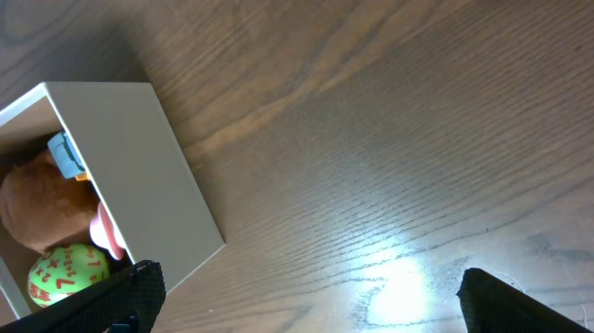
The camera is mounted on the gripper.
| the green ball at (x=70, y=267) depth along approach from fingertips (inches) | 6.9 |
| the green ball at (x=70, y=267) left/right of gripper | left |
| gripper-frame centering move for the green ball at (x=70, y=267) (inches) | left: 9.6; down: 5.8 |
